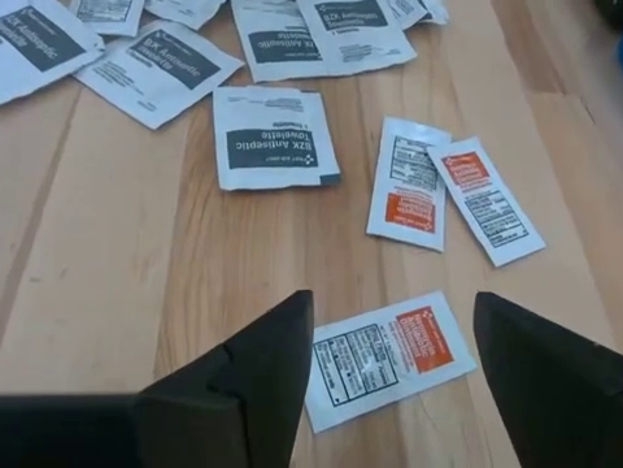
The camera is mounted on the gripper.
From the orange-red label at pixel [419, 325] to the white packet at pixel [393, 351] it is 1.5 cm.
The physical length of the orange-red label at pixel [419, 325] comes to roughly 2.2 cm.
